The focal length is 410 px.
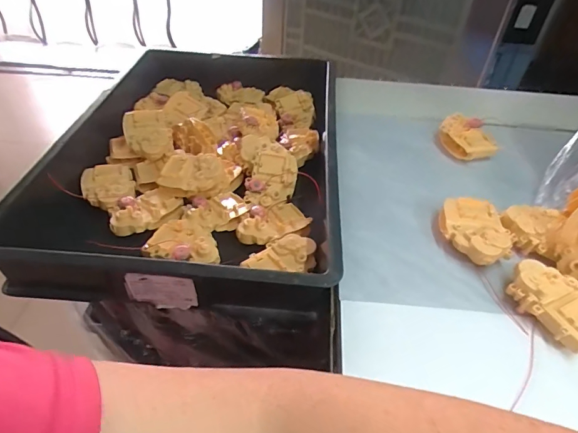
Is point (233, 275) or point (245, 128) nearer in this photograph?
point (233, 275)

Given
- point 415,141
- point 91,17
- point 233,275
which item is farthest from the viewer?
point 91,17

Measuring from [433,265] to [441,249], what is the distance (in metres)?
0.030

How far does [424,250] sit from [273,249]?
18.6 centimetres

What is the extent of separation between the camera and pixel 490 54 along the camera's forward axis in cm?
150.3

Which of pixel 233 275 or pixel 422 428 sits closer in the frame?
pixel 422 428

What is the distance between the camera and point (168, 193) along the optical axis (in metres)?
0.594

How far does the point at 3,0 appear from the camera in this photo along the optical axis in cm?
222.6

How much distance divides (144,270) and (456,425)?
0.355m

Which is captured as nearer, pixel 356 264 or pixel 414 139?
pixel 356 264

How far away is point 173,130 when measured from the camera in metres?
0.689

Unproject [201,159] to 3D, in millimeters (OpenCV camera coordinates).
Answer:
(-127, -82, 590)

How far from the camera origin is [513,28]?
1.740 meters

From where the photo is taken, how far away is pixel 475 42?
148.1cm

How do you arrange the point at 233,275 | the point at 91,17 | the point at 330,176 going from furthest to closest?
1. the point at 91,17
2. the point at 330,176
3. the point at 233,275

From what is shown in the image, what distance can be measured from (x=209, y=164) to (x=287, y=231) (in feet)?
0.491

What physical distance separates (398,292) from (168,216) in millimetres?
324

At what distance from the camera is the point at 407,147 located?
65.9cm

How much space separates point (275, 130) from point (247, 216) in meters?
0.219

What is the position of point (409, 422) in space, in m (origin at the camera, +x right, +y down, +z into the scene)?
(0.043, 0.074, 0.146)

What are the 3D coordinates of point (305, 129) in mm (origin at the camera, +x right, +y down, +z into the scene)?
(30, -156, 733)

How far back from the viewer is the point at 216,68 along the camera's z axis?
33.96 inches

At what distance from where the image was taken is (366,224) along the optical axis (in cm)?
51.3
